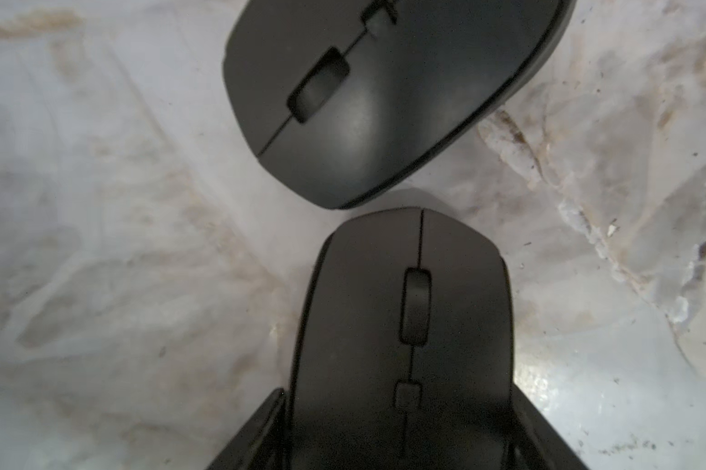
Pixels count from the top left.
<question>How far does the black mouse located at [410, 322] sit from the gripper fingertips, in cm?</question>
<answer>Roughly 3.7 cm</answer>
